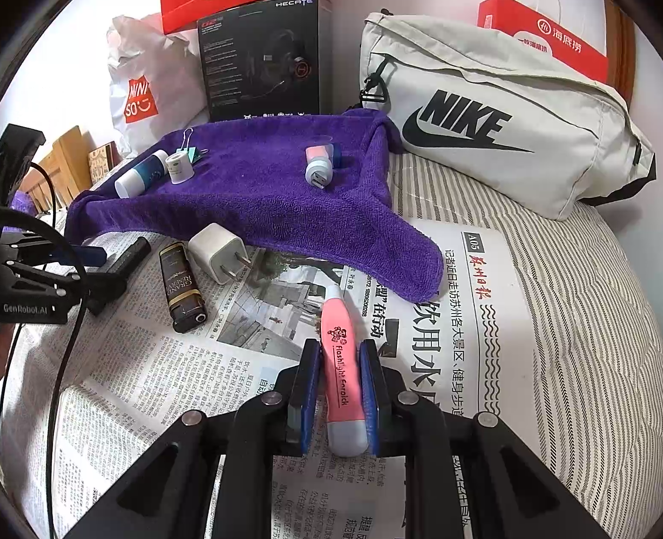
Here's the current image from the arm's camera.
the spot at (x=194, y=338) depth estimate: 5.1 inches
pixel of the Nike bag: (x=496, y=133)
